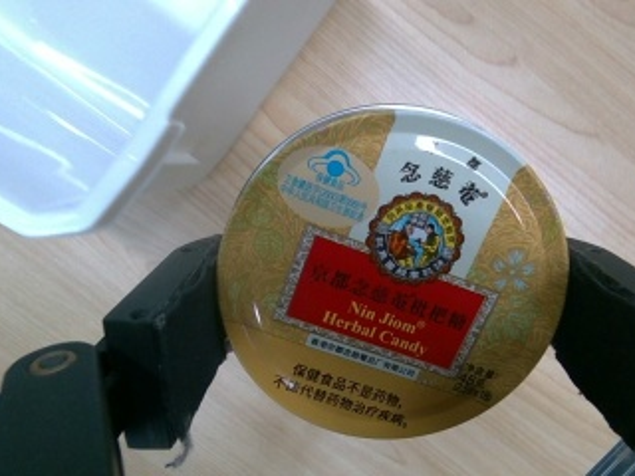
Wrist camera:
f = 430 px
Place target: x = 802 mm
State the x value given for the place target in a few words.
802 mm
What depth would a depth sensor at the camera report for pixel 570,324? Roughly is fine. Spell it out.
eight centimetres
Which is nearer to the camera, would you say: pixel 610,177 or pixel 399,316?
pixel 399,316
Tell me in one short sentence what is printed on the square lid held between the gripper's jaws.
The lid is actually round, and it has Chinese text and the words "Nin Jiom Herbal Candy" printed on it.
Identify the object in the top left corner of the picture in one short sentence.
It is a white plastic container.
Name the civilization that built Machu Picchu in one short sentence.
Machu Picchu was built by the Inca.
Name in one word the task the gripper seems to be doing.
Grasping
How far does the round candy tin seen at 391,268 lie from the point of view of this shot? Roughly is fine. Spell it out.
seven centimetres
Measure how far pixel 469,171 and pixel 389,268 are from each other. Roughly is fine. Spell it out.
two centimetres
